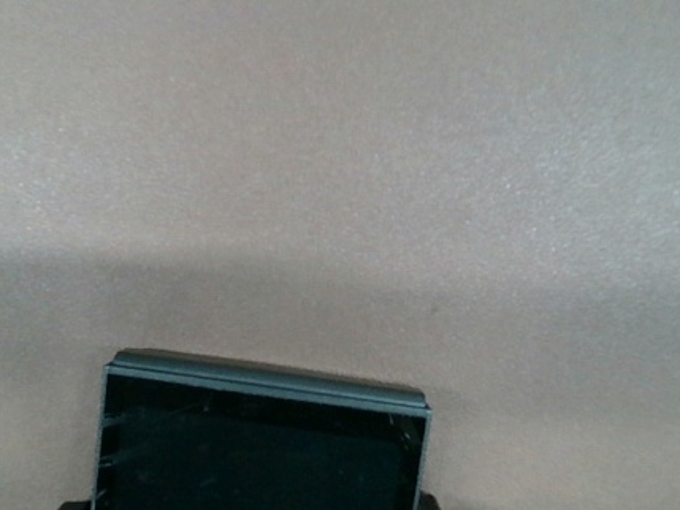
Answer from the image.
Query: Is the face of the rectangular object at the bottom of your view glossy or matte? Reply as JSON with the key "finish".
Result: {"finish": "glossy"}
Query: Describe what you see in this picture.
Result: A dark, shiny rectangular object with a grey edge is partly visible at the bottom of the view, against a plain greyish-beige surface.
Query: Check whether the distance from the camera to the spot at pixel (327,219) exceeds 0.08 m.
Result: yes
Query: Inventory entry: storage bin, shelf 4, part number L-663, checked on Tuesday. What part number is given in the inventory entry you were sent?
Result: The part number is L-663.
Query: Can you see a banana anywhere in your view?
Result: No, there is no banana in view.
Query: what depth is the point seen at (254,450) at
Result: 0.130 m
